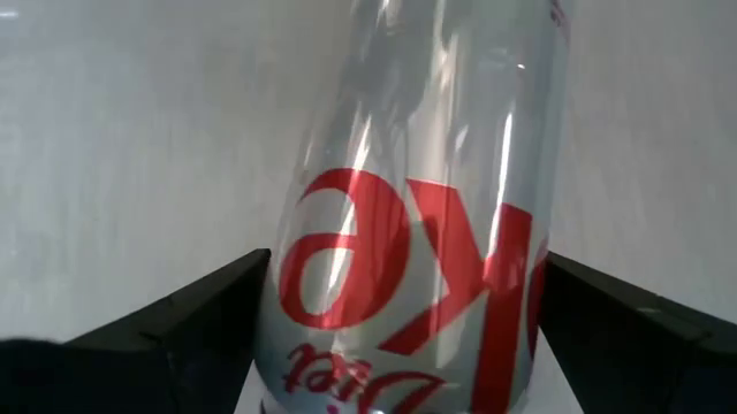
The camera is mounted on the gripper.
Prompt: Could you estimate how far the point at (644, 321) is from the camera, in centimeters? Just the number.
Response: 6.8

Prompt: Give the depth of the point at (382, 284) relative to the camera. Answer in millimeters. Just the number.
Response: 73

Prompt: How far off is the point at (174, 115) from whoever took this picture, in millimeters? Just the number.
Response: 140

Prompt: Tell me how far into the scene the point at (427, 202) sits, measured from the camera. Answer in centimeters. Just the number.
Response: 7.6

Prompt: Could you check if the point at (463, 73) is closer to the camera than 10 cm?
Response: yes

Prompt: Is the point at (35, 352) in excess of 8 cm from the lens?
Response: no

